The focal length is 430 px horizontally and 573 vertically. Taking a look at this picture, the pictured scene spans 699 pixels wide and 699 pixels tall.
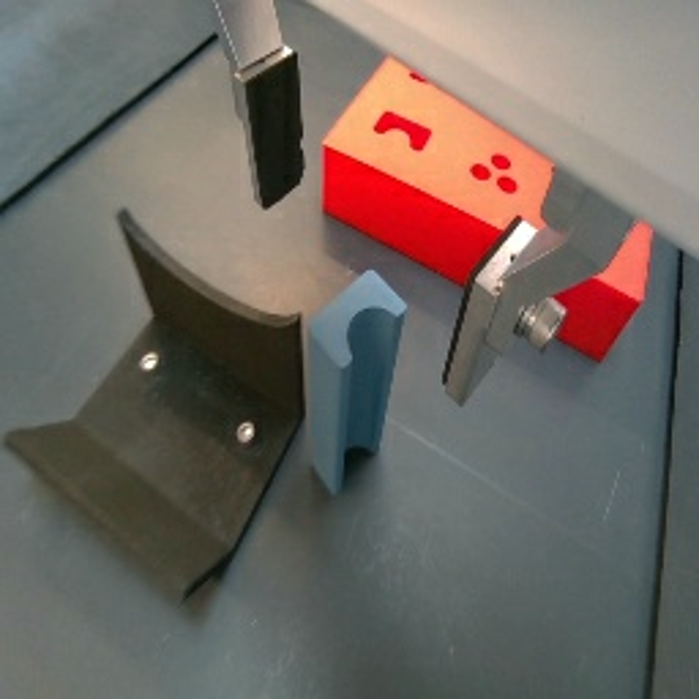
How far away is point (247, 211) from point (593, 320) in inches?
10.51

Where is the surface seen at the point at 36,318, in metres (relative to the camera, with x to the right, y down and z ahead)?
(-0.214, -0.016, 0.296)

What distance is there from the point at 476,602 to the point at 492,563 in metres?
0.02

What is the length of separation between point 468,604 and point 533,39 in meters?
0.21

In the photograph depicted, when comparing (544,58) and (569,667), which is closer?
(544,58)

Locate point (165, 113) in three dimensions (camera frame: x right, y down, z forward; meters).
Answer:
(-0.172, -0.173, 0.412)

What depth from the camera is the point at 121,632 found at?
21.2 cm

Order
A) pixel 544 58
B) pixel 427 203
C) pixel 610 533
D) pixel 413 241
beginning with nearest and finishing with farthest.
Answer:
pixel 544 58
pixel 610 533
pixel 427 203
pixel 413 241

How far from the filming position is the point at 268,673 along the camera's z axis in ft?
0.68

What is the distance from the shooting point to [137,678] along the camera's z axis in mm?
204

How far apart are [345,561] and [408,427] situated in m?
0.07

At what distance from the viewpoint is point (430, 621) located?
0.724ft

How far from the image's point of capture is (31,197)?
0.35m

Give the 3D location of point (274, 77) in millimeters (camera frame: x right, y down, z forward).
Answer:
(-24, -73, 153)

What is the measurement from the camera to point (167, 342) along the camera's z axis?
0.928 feet

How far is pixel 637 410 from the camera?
0.28 meters

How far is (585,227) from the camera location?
90 mm

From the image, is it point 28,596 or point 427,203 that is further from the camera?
point 427,203

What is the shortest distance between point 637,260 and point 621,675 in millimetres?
185

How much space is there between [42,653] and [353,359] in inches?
7.36

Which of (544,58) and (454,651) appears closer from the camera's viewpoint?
(544,58)

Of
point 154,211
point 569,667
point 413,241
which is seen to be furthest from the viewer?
point 154,211

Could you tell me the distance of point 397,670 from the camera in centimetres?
21.0
